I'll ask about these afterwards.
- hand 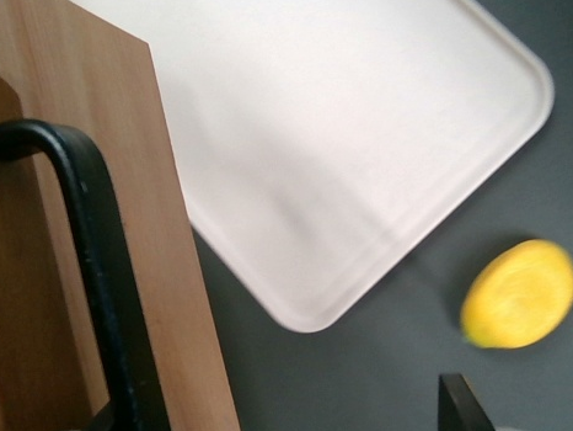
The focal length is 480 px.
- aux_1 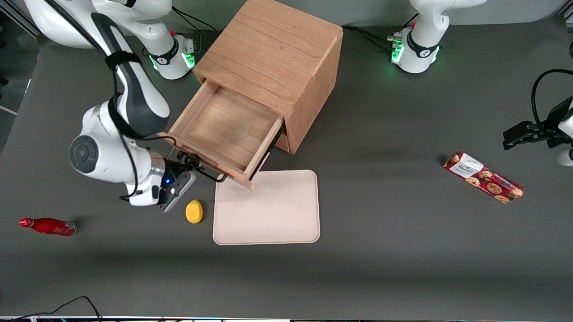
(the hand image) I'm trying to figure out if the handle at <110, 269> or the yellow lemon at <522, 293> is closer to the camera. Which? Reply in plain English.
That would be the handle.
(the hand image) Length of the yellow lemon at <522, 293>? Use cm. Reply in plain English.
I make the yellow lemon at <522, 293> about 8.4 centimetres.
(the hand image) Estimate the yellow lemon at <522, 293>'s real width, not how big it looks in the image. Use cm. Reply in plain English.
About 5.5 centimetres across.
